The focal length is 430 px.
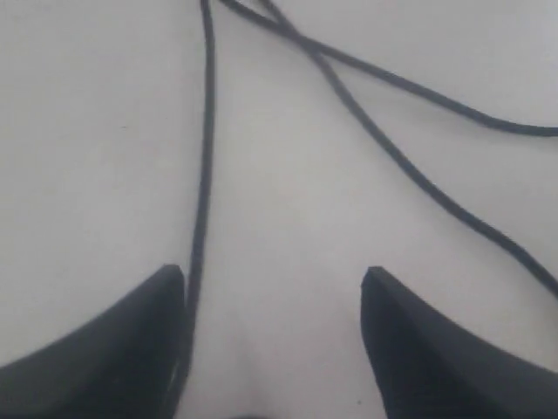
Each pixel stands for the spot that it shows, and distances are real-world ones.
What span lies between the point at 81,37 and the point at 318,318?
0.254 m

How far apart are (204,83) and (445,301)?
207 millimetres

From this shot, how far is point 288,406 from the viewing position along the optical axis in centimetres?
22.1

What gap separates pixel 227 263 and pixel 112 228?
7.0cm

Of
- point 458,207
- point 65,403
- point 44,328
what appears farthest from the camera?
point 458,207

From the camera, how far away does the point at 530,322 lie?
0.814 ft

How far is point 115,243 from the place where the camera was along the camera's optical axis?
0.247m

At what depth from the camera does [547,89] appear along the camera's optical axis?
0.319 metres

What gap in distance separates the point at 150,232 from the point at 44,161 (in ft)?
0.267

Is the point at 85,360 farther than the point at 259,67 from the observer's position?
No

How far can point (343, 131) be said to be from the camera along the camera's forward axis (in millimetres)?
289

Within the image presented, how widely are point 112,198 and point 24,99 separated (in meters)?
0.097

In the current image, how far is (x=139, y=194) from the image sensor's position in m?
0.260

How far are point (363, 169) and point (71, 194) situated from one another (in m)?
0.180

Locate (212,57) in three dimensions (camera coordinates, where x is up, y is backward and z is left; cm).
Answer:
(9.5, -30.7, 4.6)

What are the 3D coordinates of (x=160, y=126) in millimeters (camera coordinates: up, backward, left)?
(42, -281, 76)

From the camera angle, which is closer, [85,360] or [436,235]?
[85,360]

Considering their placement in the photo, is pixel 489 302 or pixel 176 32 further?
pixel 176 32

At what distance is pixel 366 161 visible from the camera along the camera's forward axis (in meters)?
0.281

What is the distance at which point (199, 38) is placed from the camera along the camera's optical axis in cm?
31.4

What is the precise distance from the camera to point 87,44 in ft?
1.013

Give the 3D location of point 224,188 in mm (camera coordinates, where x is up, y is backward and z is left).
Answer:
(1, -265, 33)

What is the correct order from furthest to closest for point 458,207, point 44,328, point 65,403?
1. point 458,207
2. point 44,328
3. point 65,403
